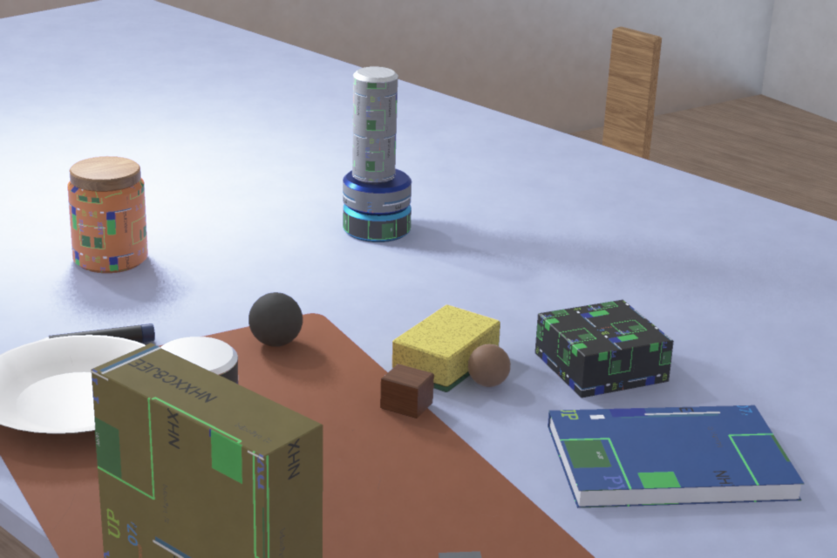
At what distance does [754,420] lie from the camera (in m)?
1.375

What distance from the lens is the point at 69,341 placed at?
57.70 inches

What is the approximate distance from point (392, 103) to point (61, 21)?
44.92 inches

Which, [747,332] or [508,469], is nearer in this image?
[508,469]

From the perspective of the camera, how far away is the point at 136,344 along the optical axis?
57.47 inches

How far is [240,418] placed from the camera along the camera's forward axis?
3.263 feet

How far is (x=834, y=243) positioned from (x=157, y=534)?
1067mm

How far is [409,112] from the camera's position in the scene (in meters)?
2.233

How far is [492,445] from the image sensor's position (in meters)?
1.353

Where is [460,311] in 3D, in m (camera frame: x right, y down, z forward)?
(0.044, 0.034, 1.519)

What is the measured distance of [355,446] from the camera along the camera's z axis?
134.2 centimetres

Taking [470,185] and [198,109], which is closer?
[470,185]

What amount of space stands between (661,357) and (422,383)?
0.252m

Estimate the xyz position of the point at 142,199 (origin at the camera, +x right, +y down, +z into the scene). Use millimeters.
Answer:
(-316, -91, 1661)

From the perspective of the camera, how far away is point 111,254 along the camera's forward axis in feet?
5.423

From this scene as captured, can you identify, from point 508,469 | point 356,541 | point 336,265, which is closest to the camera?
point 356,541

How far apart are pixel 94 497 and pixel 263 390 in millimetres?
234
